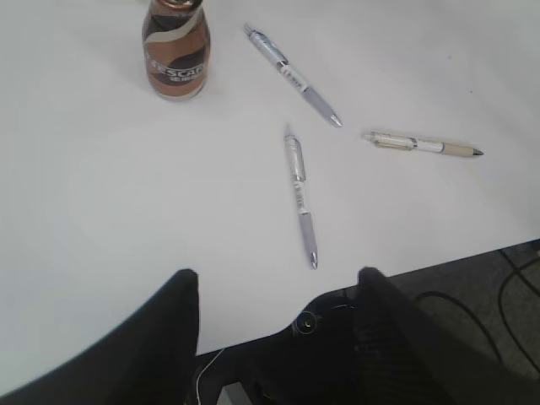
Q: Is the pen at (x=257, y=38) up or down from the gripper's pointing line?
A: Up
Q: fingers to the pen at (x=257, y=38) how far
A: About 380 mm
